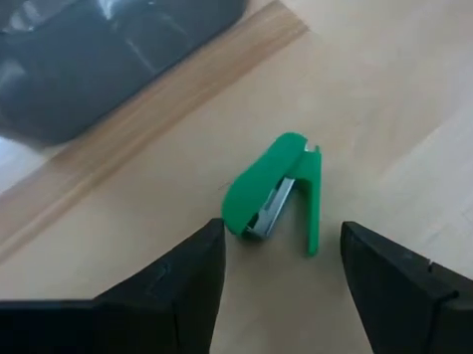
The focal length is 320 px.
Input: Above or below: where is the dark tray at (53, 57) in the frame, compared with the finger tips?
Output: above
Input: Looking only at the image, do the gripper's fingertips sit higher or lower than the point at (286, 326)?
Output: higher
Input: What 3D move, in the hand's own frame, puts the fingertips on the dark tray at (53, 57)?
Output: 10.0 centimeters left, 5.8 centimeters up and 5.5 centimeters forward
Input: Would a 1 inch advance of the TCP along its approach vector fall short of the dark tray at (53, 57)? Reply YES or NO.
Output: YES
